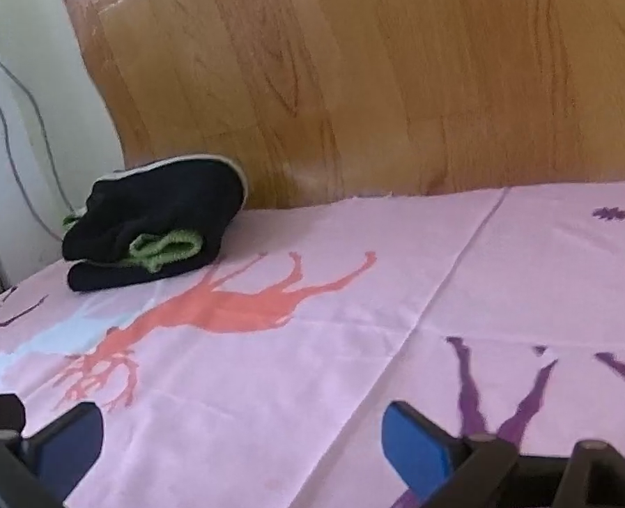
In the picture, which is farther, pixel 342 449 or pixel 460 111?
pixel 460 111

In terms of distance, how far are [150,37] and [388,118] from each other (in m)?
0.31

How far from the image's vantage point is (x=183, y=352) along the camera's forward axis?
1.089 feet

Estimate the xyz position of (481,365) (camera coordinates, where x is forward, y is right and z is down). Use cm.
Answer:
(24.4, 8.5, 5.4)

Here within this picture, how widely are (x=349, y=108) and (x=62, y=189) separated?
1.677 ft

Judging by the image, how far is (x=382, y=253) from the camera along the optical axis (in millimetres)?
406

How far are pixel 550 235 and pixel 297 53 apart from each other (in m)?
0.33

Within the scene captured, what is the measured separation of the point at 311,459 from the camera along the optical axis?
21.4cm

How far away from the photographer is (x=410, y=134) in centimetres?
52.6

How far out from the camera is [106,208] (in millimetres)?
522

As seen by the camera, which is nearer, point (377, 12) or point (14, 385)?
point (14, 385)

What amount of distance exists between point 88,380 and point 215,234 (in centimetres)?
18.8

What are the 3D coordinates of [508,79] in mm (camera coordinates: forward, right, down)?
(455, 193, -168)

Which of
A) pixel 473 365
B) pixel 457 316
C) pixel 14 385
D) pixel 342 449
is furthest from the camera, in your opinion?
pixel 14 385

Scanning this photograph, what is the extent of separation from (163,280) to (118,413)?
0.20 meters

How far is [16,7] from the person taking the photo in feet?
2.10

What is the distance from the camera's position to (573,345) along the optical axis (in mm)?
237

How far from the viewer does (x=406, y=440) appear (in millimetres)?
117

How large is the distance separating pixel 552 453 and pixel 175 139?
0.59m

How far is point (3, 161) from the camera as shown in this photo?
2.344ft

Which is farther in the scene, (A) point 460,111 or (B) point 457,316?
(A) point 460,111

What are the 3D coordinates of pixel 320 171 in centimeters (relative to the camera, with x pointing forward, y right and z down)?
(59.2, 1.0, -9.5)

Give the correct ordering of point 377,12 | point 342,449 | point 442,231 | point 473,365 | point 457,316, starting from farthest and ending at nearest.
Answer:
point 377,12, point 442,231, point 457,316, point 473,365, point 342,449
